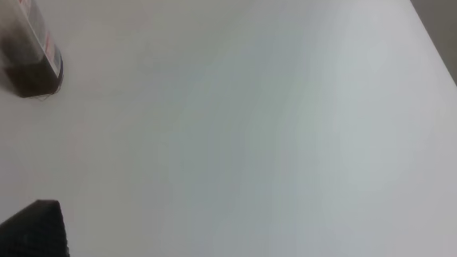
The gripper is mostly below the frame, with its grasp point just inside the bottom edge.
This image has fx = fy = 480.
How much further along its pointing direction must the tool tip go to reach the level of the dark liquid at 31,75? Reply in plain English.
Looks like 12.4 inches.
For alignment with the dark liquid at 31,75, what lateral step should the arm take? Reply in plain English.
Approximately 7.9 inches left.
